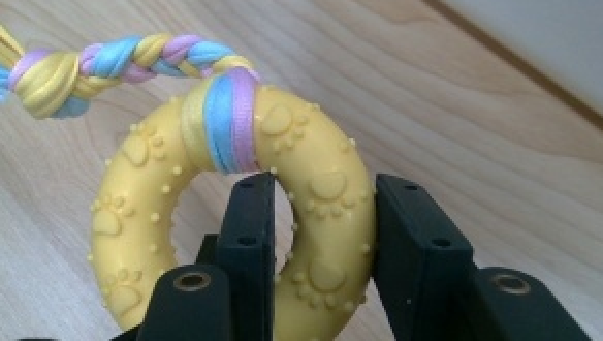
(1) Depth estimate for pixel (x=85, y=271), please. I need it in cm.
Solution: 16.0cm
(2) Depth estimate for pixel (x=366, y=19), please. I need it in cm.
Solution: 19.9cm
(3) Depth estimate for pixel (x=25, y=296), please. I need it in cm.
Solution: 15.7cm
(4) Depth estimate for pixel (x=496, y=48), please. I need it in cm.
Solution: 19.2cm
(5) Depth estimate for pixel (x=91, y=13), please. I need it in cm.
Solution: 20.3cm
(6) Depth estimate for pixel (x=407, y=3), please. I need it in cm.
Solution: 20.2cm
